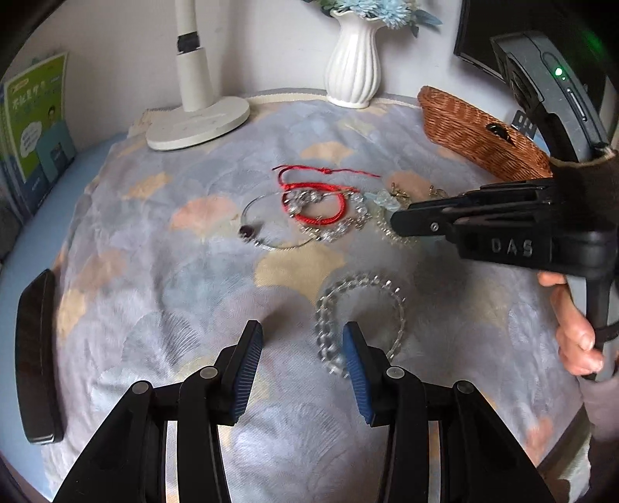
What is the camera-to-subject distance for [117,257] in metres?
0.151

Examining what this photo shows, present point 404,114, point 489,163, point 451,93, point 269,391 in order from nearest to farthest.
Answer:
point 269,391 → point 489,163 → point 404,114 → point 451,93

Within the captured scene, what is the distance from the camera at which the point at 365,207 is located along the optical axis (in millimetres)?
188

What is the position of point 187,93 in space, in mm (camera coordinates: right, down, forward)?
(-173, -254, 254)

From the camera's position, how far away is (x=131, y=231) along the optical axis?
166 mm

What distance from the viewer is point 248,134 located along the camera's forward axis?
0.256 m

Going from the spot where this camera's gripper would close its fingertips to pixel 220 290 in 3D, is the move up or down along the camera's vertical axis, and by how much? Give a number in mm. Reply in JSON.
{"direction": "up", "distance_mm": 19}

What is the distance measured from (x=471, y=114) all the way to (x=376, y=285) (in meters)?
0.437

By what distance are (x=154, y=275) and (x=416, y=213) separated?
18.2cm

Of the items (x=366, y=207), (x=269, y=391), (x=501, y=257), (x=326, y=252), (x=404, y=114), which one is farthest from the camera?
(x=404, y=114)

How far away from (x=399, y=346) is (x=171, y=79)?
50.4 centimetres

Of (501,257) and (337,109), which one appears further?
(337,109)

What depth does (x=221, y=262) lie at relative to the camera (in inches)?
6.00

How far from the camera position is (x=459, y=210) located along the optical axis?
10.3 cm

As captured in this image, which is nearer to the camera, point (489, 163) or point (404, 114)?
point (489, 163)

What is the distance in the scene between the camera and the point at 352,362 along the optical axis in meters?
0.093

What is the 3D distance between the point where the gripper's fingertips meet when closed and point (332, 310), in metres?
0.020

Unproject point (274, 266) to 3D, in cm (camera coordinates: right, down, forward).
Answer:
(-1.9, 0.1, 15.3)

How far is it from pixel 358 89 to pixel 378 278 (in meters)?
0.314

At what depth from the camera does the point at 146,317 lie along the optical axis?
0.414ft

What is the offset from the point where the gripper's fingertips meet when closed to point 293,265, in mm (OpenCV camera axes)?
(-7, -34, 24)

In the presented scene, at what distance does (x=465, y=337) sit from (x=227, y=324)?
0.152 meters

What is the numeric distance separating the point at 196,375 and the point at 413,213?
0.486ft

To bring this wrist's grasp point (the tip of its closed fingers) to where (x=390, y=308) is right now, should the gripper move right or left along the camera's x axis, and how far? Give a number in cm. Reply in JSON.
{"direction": "right", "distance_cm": 5.4}

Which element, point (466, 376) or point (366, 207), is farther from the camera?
point (366, 207)

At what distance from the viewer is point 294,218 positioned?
0.581ft

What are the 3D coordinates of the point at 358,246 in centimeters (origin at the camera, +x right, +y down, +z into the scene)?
(3.8, -1.3, 16.5)
